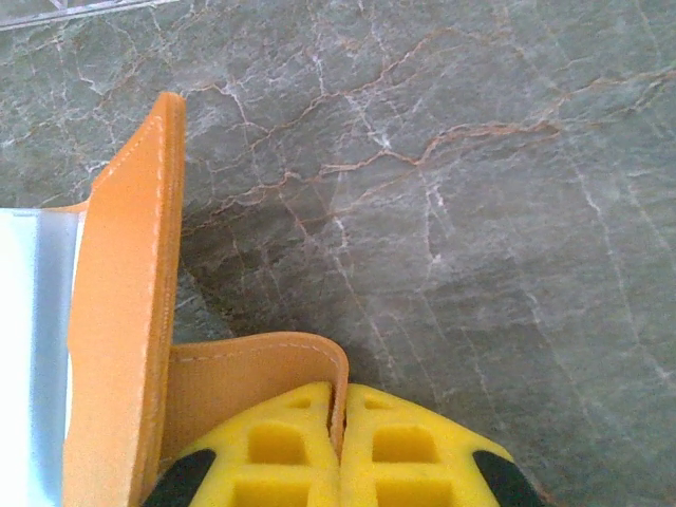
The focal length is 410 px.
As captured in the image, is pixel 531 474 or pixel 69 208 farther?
pixel 69 208

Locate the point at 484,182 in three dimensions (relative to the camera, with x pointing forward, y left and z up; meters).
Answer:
(0.092, -0.032, 0.015)

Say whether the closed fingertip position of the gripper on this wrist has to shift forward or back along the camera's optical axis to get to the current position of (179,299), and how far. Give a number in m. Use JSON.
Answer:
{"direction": "forward", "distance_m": 0.018}

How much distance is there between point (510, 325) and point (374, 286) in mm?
31

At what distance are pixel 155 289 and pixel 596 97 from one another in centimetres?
9.5

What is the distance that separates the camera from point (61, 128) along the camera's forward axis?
0.436 ft

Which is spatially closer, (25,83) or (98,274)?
(98,274)

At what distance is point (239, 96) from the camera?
11.4 centimetres

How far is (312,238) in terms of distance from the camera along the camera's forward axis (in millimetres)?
103

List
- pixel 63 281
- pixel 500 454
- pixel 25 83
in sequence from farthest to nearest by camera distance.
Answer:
pixel 25 83
pixel 63 281
pixel 500 454

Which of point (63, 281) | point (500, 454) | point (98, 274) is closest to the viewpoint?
point (500, 454)

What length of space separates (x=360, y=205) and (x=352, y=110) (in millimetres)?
25

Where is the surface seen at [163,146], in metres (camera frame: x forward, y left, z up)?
(0.064, 0.028, 0.016)

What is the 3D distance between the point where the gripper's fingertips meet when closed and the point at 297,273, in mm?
33

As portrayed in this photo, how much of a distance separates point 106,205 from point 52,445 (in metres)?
0.064

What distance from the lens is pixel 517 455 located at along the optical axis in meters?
0.083

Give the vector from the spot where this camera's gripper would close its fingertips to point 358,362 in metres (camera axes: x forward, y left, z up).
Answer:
(0.002, -0.003, 0.009)

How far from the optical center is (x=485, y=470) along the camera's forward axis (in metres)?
0.058

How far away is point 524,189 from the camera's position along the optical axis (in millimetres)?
90

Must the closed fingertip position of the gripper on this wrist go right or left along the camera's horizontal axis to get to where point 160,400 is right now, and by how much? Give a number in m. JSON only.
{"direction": "left", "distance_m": 0.028}

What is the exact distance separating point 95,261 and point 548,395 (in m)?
0.098

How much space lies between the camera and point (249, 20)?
117 millimetres

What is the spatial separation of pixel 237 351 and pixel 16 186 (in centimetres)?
10.4

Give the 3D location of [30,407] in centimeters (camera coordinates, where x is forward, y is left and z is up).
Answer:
(10.2, 7.8, -3.9)

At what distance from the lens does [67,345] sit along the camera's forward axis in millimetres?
106

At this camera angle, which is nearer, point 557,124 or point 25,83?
point 557,124

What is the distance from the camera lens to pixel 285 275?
10.3 cm
